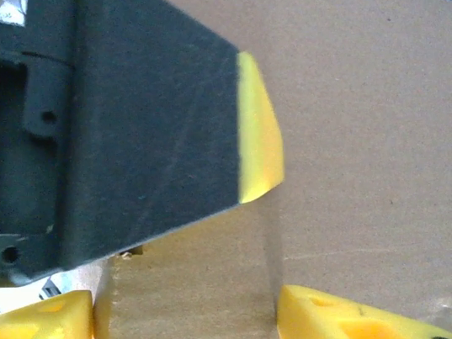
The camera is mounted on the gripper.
gripper tip distance to the shaded cardboard strip @ x=192, y=315 (mm) = 5
